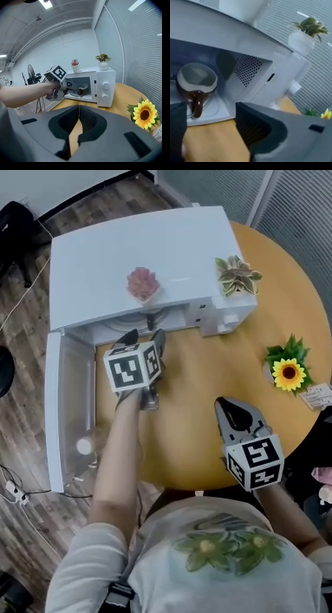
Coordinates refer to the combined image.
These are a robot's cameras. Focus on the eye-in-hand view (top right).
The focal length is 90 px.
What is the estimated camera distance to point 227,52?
25.4 cm

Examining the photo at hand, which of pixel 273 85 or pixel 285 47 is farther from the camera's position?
pixel 273 85

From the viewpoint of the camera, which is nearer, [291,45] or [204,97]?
[204,97]

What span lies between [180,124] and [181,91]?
0.100 meters

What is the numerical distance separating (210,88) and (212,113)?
7.8 cm

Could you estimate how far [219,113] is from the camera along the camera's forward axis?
0.229m

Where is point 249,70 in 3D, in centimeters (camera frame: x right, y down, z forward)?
(-0.3, -2.2, 20.1)

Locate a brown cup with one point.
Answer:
(197, 79)

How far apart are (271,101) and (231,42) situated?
178 millimetres

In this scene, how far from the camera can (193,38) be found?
0.180ft

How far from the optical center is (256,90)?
8.04 inches

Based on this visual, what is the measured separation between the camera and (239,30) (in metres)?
0.075

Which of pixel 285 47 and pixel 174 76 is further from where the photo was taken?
pixel 174 76

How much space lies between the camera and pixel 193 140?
176mm

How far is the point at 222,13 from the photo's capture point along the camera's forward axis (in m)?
0.054

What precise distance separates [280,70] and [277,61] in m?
0.033

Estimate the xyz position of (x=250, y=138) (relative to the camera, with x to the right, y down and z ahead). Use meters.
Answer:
(0.003, 0.051, 0.080)

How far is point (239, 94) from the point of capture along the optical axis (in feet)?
0.721
